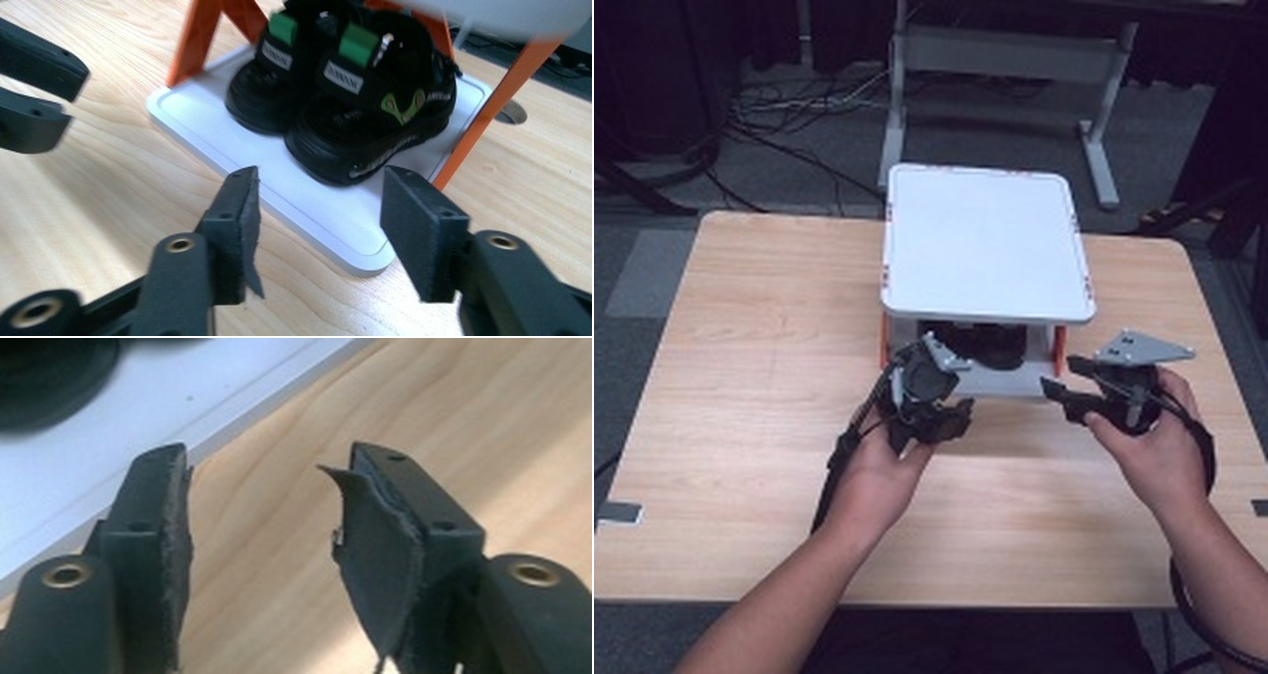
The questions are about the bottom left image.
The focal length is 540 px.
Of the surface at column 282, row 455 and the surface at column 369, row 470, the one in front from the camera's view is the surface at column 369, row 470.
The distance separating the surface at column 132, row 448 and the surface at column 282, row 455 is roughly six centimetres.
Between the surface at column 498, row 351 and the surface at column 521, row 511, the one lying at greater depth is the surface at column 498, row 351.
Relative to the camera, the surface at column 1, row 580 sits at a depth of seventeen centimetres.
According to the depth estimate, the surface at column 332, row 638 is nineteen centimetres from the camera.
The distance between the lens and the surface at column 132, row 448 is twenty centimetres.
